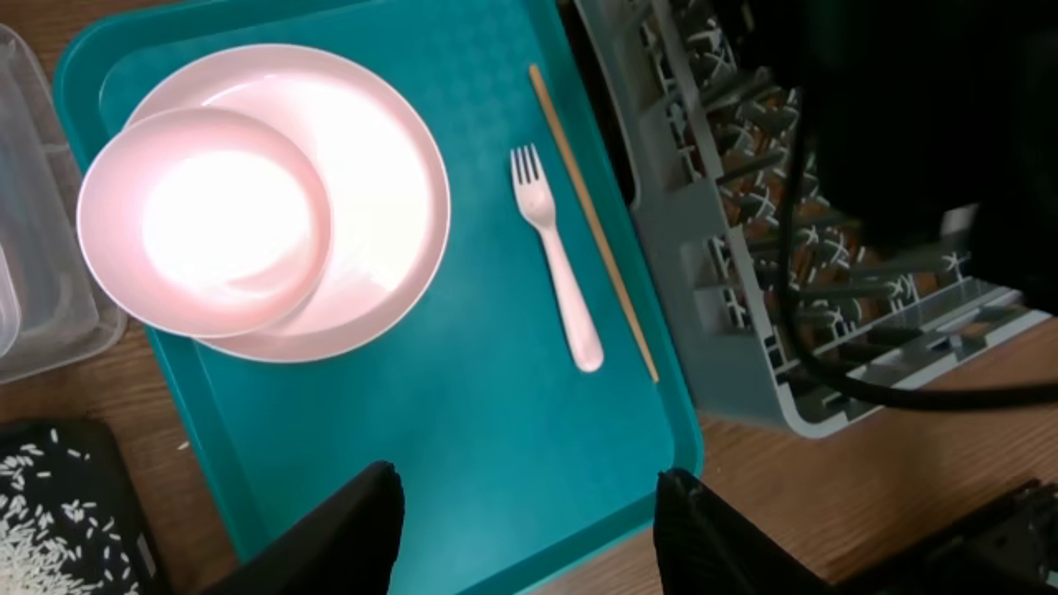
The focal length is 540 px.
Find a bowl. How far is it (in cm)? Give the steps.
Position in the image: (204, 205)
Edge pixels: (204, 108), (204, 336)
Apparent size = 336 - 108 = 228 px
True size: about 12.0 cm
Distance = focal length * true size / apparent size = 540 * 12.0 / 228 = 28.4 cm
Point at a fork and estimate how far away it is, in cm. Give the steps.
Position in the image: (534, 197)
Edge pixels: (517, 148), (591, 370)
Apparent size = sqrt((591 - 517)^2 + (370 - 148)^2) = 234 px
True size: about 16.0 cm
Distance = focal length * true size / apparent size = 540 * 16.0 / 234 = 36.9 cm
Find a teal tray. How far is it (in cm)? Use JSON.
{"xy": [531, 445], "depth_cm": 36.7}
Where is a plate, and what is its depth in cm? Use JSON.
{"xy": [291, 85], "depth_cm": 32.3}
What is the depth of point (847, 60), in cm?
15.6
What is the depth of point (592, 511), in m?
0.379
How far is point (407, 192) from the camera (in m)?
0.343
